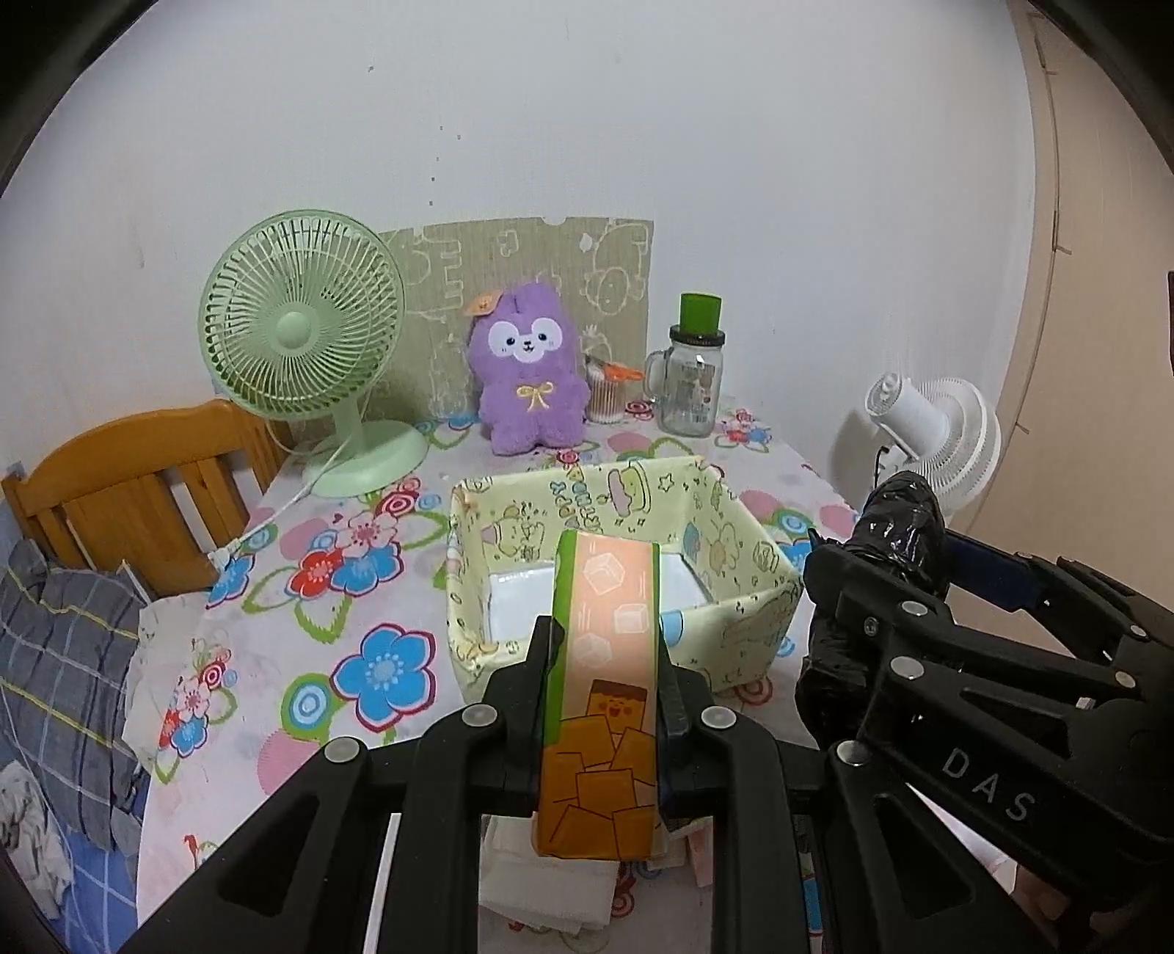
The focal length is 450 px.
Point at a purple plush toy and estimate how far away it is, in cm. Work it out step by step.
Position in the image: (523, 346)
Edge pixels: (479, 379), (576, 359)
Apparent size = √((576 − 479)² + (379 − 359)²) = 99 px
True size ≈ 12.1 cm
Distance = focal length × true size / apparent size = 450 × 12.1 / 99 = 55.0 cm
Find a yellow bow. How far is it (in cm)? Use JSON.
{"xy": [523, 392], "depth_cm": 51.2}
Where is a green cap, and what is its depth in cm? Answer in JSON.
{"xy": [698, 310], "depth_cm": 49.8}
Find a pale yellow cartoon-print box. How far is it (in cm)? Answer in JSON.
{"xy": [507, 525], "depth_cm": 33.3}
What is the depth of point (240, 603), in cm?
32.6
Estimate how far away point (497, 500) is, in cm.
32.1
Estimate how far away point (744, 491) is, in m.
0.483
